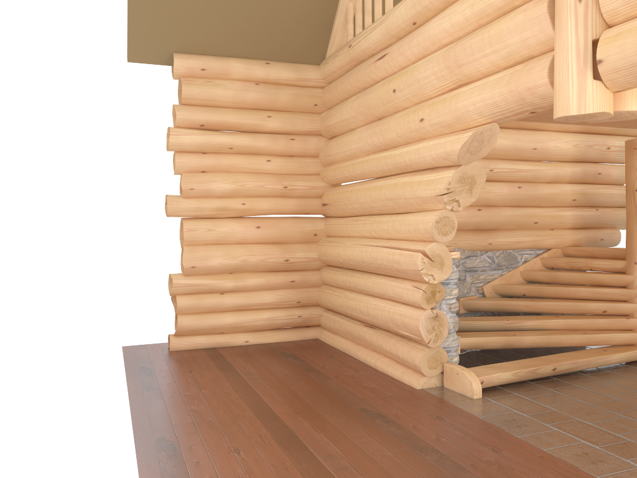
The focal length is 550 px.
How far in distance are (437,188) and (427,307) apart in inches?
51.7

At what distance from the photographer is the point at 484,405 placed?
5531 millimetres

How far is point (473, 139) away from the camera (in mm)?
5258

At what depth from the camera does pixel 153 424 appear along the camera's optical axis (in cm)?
514

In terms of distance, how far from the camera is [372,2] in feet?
27.7

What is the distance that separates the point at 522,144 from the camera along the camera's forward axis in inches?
312

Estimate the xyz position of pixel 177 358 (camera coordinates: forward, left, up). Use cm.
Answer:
(768, 196, -167)

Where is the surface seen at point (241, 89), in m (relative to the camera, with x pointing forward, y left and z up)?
(8.33, 1.16, 2.25)

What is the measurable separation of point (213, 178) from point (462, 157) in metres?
4.10

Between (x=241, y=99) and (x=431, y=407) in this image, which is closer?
(x=431, y=407)

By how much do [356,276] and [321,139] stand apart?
2.42 meters

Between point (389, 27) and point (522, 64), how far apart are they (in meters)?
2.52

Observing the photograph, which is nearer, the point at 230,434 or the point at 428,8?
the point at 230,434

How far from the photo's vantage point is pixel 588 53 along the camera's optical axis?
3901 millimetres

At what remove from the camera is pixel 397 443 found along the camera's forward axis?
4.60 meters

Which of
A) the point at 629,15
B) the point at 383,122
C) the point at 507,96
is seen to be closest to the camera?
the point at 629,15

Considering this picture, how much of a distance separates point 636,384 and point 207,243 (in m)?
5.89

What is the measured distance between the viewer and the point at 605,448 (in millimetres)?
4443

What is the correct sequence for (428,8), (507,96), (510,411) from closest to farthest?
(507,96) < (510,411) < (428,8)

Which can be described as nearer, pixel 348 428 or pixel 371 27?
pixel 348 428

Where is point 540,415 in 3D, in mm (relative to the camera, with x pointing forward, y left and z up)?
(5226, -2101, -1671)

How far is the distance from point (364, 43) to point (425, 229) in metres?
2.85

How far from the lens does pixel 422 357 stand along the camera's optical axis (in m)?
6.10
